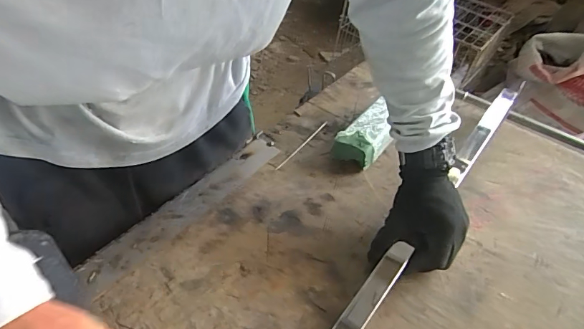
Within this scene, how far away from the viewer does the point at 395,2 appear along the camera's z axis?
0.407 m

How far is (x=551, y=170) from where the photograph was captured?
670 millimetres

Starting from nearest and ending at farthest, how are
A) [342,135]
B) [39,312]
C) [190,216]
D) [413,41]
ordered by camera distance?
[39,312]
[413,41]
[190,216]
[342,135]

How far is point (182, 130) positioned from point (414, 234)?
30.0 centimetres

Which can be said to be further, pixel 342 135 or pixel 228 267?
pixel 342 135

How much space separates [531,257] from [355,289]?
0.257 meters

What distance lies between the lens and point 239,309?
1.505 ft

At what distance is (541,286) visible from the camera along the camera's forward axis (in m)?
0.515

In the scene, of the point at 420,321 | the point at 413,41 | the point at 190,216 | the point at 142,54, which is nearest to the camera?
the point at 142,54

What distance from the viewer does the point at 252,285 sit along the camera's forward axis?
0.482 meters

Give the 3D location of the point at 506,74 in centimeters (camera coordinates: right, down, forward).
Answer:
(89.1, -37.1, 174.9)

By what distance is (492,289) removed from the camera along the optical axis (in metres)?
0.506

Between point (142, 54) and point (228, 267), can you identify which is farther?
point (228, 267)

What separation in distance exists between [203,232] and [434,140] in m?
0.307

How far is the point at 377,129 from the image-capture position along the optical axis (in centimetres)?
64.0

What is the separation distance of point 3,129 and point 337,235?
39.5 centimetres

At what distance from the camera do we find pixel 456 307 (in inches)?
19.14

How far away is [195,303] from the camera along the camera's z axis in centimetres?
46.0

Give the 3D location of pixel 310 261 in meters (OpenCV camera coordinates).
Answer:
(0.023, 0.120, 0.506)

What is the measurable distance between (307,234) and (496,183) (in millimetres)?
315

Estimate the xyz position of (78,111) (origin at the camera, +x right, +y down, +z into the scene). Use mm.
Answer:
(-212, -52, 403)

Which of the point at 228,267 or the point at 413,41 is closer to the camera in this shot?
the point at 413,41

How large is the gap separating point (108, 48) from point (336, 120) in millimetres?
480
